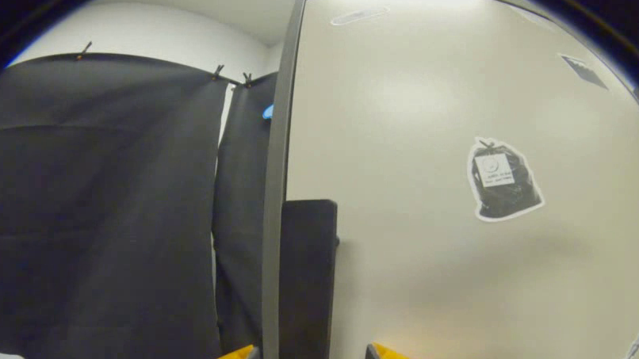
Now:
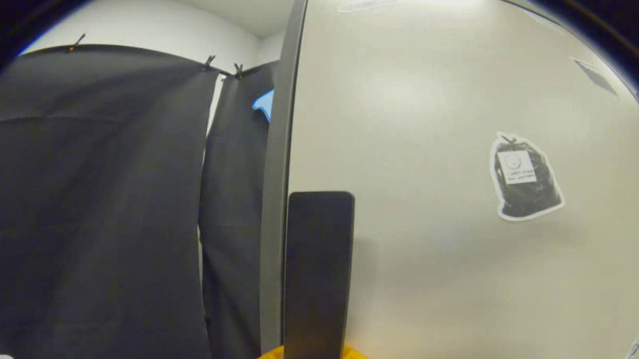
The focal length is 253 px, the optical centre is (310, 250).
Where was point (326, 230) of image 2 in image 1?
[312, 237]
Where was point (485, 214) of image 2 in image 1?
[467, 216]
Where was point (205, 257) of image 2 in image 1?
[219, 264]
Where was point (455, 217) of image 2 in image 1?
[439, 220]
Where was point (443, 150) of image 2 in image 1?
[427, 158]
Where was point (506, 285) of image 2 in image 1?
[491, 284]
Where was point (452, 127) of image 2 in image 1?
[436, 136]
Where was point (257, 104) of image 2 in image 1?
[266, 113]
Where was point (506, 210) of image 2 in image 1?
[483, 212]
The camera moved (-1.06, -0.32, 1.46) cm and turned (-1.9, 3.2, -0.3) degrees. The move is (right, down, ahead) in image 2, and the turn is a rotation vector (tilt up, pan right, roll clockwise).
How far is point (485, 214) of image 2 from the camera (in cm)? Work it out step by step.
Match in image 1: (467, 216)
Lens distortion: too large to triangulate
Depth by eye ≈ 10.5 cm
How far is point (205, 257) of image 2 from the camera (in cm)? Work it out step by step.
Match in image 1: (219, 264)
Lens distortion: small
Corrected for the turn = (219, 264) rotated by (1.9, -3.2, 0.3) degrees = (203, 255)
Parallax in x = 203 − 205 = -2 px, too small to triangulate
Depth by eye ≈ 94.6 cm
